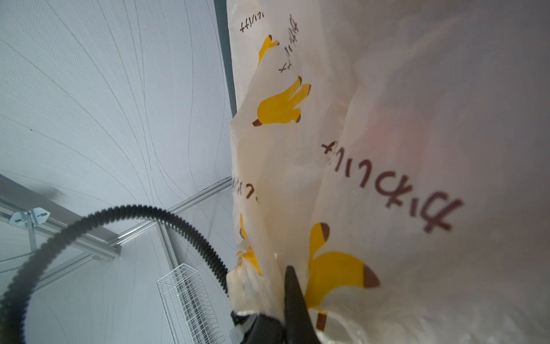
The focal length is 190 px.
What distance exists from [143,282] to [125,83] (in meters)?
0.637

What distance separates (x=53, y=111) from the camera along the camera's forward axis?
15.83 inches

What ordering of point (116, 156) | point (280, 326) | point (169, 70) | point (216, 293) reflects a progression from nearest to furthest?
point (280, 326)
point (169, 70)
point (116, 156)
point (216, 293)

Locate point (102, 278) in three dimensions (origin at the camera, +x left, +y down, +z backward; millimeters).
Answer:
(649, 382, -695)

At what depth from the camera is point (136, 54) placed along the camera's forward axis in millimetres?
428

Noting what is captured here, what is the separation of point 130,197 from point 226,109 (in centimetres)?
44.6

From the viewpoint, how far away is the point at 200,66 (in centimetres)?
53.3

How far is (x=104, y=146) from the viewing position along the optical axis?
51.1 centimetres

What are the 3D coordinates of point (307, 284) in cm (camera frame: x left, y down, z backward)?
(-1.3, 5.6, -9.7)

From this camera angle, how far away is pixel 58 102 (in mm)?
399

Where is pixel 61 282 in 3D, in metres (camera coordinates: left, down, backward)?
(0.784, 0.388, -0.683)

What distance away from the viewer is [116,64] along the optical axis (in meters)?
0.417

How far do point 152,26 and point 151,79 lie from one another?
11.3 centimetres

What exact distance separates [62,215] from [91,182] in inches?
4.62

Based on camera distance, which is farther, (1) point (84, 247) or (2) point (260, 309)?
(1) point (84, 247)

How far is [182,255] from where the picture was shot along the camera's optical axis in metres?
0.753

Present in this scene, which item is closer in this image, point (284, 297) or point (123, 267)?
point (284, 297)

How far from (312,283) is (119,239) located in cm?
94.4

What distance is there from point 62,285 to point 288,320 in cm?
104.7

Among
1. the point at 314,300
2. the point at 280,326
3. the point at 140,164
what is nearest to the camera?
the point at 280,326

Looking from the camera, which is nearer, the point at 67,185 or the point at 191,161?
the point at 67,185

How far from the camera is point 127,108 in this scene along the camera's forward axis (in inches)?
19.15

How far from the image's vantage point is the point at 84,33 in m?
0.360
